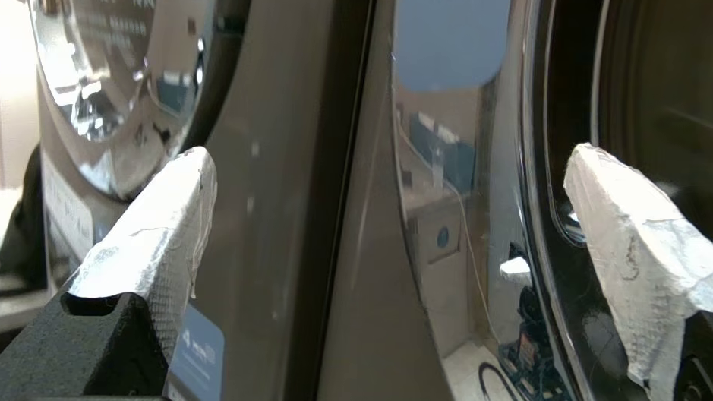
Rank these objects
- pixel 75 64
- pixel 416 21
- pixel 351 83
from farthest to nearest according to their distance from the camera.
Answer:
1. pixel 75 64
2. pixel 351 83
3. pixel 416 21

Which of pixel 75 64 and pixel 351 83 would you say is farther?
pixel 75 64

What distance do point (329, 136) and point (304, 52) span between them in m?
0.06

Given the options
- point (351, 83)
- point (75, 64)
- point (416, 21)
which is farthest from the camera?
point (75, 64)

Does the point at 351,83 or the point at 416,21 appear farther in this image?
the point at 351,83

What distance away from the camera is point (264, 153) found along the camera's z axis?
0.35 meters

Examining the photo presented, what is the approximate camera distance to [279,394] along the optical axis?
15.92 inches

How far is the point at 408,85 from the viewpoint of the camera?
0.22 m

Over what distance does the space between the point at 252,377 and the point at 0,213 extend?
97.2cm

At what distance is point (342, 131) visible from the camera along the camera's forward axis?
1.105 feet

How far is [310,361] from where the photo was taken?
399 mm

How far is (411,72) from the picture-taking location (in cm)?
21.9

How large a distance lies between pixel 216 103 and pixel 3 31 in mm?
1064

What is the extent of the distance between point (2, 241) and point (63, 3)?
60.7cm

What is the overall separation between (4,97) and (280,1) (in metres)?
1.14

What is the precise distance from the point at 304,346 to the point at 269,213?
0.11 metres

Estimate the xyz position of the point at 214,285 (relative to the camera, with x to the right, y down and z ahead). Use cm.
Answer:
(-11.3, 6.8, 39.8)

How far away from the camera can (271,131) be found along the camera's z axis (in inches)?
13.55

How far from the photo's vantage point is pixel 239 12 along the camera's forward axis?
0.35 metres

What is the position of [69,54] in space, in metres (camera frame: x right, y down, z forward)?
(-0.357, -0.182, 0.603)

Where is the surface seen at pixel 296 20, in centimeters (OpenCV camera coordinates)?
(-3.9, -11.5, 31.4)

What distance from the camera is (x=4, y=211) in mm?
1085
